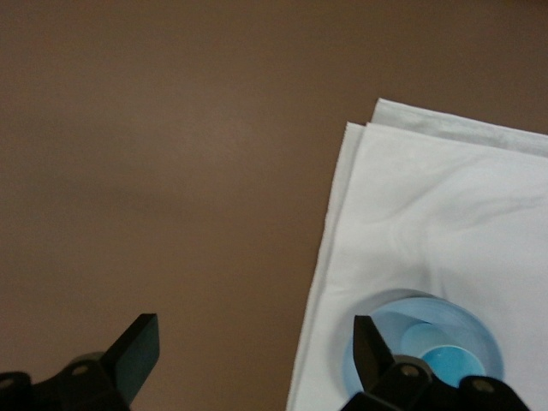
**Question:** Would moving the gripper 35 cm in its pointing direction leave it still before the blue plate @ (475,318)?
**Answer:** No.

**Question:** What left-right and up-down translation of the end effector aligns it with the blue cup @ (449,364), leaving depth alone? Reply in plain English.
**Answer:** Centering the claw on the blue cup @ (449,364) means moving it 21.3 cm right and 13.9 cm down.

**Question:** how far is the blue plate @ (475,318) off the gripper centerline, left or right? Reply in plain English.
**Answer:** The TCP must translate sideways to align with the blue plate @ (475,318), by 26.1 cm right.

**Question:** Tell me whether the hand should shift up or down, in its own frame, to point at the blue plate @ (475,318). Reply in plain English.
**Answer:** In the tool frame, pointing straight at the blue plate @ (475,318) requires the gripper to move down.

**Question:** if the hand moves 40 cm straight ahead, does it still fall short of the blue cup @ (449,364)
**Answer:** No.

